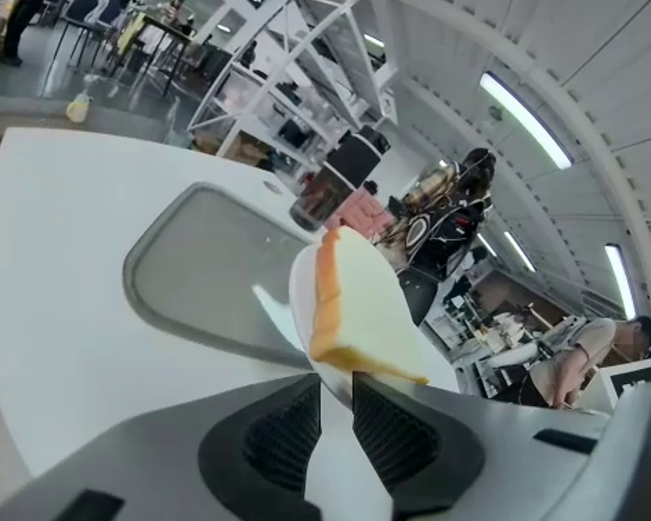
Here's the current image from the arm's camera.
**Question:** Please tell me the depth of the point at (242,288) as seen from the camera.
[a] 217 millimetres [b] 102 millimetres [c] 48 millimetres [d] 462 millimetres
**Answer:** [a]

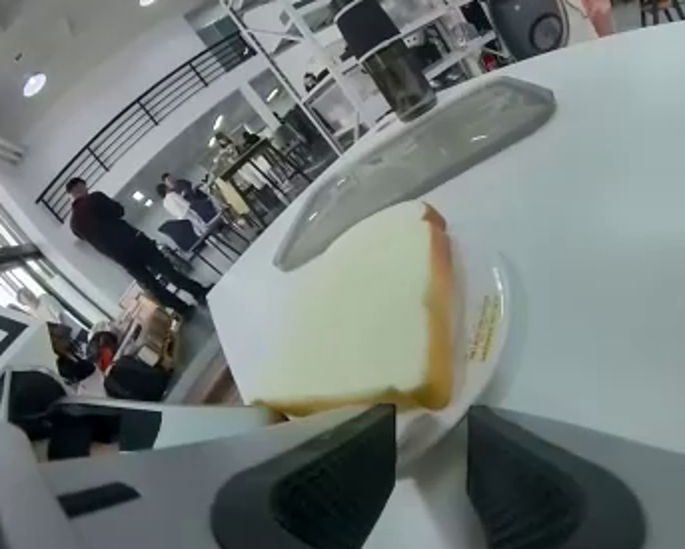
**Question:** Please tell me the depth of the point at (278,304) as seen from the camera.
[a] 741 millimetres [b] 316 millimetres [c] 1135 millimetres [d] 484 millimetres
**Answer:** [b]

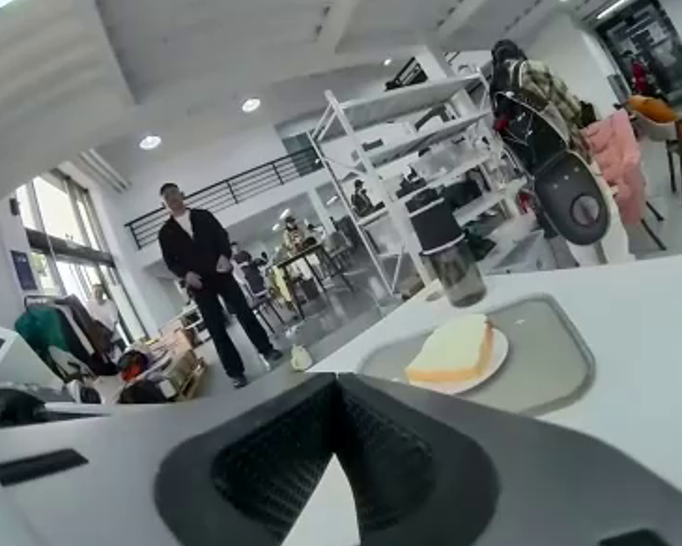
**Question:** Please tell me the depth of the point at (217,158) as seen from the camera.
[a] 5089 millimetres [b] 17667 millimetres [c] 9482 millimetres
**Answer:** [a]

